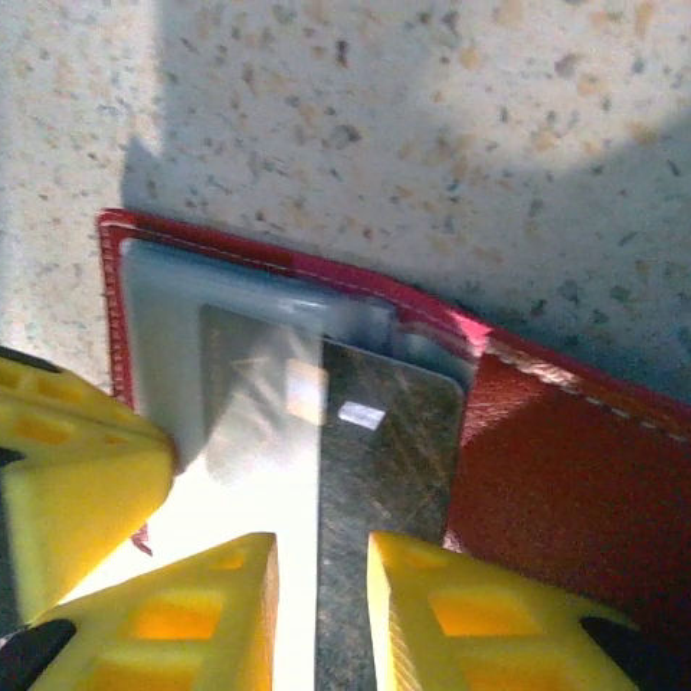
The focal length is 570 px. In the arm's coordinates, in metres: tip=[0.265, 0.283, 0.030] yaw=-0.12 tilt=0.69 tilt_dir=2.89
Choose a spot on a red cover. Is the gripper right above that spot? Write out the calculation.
Red cover: at (602, 488)
Where the gripper would land: (357, 529)
Gap right in the image ≈ 0.036 m
Gap up in the image ≈ 0.024 m
Image right, in the arm's axes = (cos(yaw), sin(yaw)) = (cos(-0.12), sin(-0.12)) = (0.993, -0.120)
Image up, in the arm's axes = (-sin(yaw), cos(yaw)) = (0.120, 0.993)
Move = gap right × image right + gap up × image up = 0.036 × (0.993, -0.120) + 0.024 × (0.120, 0.993) = (0.039, 0.020) m
Target = tip + move = (0.265, 0.283) + (0.039, 0.020) = (0.304, 0.303) m
Length of the move = √(0.039² + 0.020²) = 0.044 m
Lined up (within 0.02 m)? 0.044 ≥ 0.02, so no
